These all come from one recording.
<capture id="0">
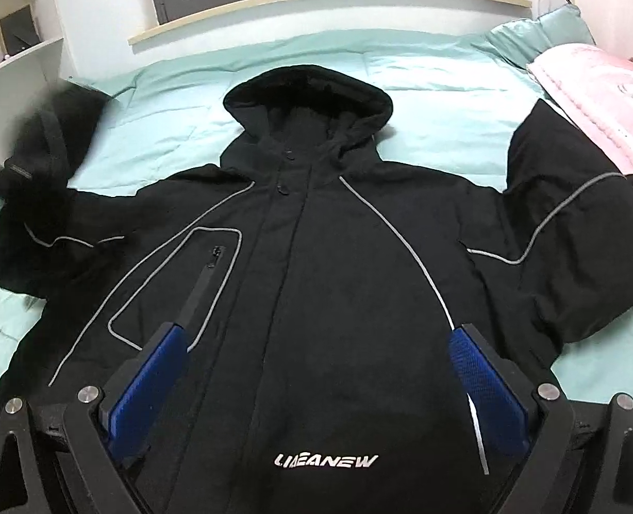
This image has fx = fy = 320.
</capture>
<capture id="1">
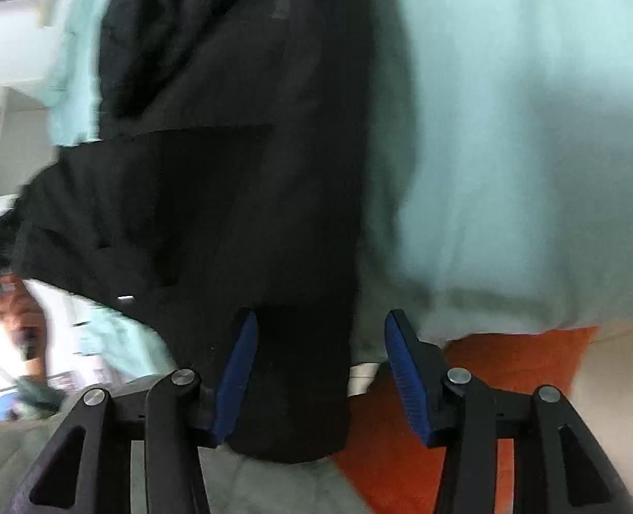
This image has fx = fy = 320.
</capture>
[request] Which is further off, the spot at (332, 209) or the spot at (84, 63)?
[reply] the spot at (84, 63)
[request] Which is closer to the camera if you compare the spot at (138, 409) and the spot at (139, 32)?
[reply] the spot at (138, 409)
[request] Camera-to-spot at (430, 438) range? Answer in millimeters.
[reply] ~65 mm
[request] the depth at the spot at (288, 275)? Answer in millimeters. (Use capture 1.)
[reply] ~129 mm
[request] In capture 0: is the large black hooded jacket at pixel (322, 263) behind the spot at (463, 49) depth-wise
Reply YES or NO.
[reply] NO
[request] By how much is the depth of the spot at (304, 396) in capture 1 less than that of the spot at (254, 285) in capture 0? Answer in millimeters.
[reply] 161 mm
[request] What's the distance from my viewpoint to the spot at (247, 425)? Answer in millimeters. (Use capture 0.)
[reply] ~220 mm
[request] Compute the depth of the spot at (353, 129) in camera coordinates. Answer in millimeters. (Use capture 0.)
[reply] ~455 mm
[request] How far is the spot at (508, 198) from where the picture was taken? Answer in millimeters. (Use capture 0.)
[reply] ~304 mm
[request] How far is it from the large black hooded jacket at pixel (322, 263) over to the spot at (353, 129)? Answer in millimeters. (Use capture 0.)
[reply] ~251 mm
